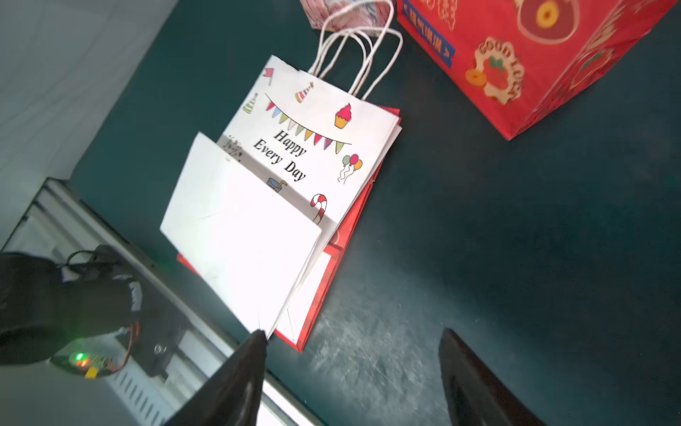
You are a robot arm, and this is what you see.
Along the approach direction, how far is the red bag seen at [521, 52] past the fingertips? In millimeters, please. Around 165 mm.
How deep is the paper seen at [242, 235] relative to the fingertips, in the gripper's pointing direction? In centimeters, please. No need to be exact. Around 16 cm.
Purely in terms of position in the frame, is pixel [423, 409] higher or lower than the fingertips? Lower.
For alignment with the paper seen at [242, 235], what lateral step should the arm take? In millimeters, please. Left 121 mm.
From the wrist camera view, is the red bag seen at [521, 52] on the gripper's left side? No.
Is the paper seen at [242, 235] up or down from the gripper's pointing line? Down.
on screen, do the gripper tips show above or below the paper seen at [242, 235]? Below.
